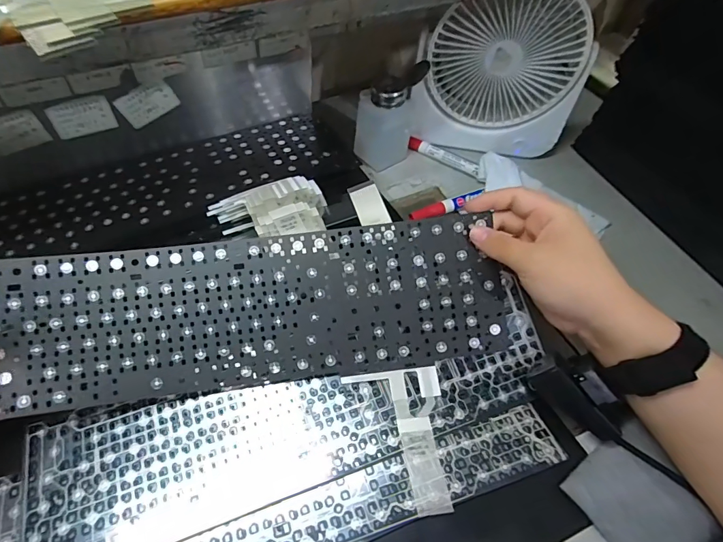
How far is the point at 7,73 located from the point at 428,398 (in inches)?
14.82

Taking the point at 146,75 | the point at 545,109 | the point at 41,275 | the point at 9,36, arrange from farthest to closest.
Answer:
the point at 545,109, the point at 146,75, the point at 41,275, the point at 9,36

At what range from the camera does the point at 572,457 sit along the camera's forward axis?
34.2 cm

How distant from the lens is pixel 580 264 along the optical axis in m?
0.320

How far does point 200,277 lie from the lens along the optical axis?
33.7cm

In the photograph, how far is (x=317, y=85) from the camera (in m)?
0.669

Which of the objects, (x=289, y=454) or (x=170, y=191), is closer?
(x=289, y=454)

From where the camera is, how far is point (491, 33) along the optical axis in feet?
1.532

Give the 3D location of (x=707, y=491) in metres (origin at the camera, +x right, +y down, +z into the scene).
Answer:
(0.243, 0.157, 0.320)

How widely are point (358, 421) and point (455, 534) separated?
0.101m

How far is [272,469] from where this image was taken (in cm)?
31.0

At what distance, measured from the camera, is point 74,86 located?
38.3 cm

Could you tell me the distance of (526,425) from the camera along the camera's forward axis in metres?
0.354

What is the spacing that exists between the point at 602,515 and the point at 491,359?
0.129 m

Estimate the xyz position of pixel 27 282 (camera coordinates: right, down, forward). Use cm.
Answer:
(-26.7, 0.9, 30.2)

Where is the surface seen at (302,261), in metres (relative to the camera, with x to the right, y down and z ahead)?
(-0.052, -0.008, 0.352)

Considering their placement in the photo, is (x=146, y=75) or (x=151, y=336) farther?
(x=146, y=75)

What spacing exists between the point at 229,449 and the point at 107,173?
352mm

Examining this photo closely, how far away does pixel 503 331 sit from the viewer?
37.2 centimetres

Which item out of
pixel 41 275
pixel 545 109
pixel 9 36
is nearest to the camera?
pixel 9 36

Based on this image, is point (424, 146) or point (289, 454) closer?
point (289, 454)

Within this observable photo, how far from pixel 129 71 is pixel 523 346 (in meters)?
0.469
